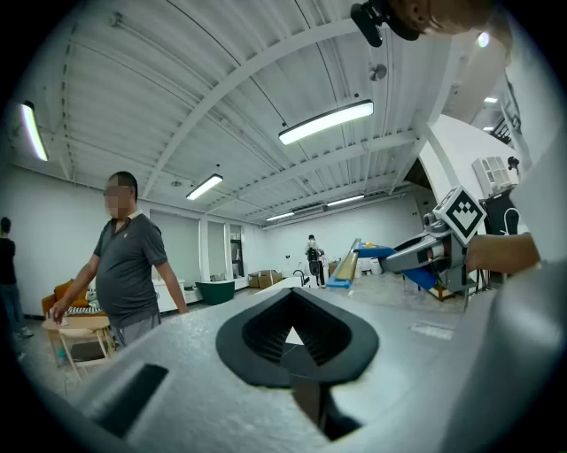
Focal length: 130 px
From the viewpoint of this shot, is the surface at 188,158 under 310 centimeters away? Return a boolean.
True
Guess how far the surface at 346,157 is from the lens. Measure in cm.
217.0
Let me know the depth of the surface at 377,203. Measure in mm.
4531
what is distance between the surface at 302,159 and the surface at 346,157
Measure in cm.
83.2
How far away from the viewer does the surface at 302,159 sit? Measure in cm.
243.2
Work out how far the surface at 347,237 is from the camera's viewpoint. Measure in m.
4.854
